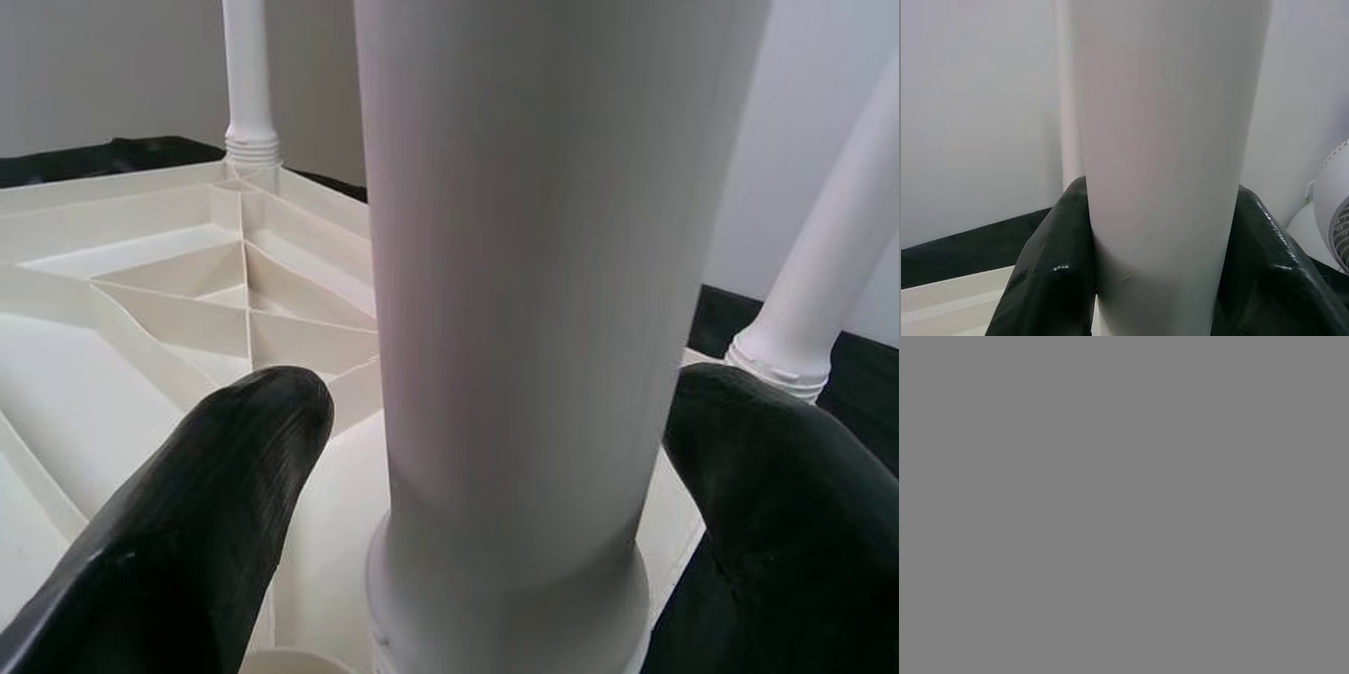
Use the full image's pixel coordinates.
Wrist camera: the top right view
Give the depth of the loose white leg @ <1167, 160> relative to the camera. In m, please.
Around 0.053 m

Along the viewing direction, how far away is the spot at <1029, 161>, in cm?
Around 45.9 cm

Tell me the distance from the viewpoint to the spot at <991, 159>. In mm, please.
Around 432 mm

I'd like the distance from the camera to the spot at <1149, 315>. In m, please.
Around 0.066 m

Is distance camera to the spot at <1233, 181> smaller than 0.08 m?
Yes

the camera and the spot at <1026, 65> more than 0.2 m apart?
Yes

